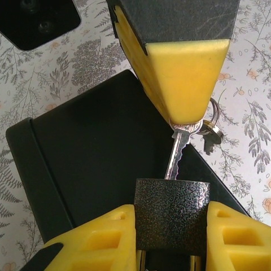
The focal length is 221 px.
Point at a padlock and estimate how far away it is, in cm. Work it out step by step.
Pixel: (173, 217)
Opposite edges: (168, 250), (173, 180)
Span in the image = √((173 - 168)² + (250 - 180)²) = 70 px
Real span ≈ 2.6 cm
Distance from the camera = focal length · real span / span in the image = 221 · 2.6 / 70 = 8.2 cm
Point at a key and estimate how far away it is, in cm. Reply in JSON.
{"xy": [178, 153], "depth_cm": 10.4}
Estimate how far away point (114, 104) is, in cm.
13.5
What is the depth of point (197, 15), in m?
0.086
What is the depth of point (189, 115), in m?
0.103
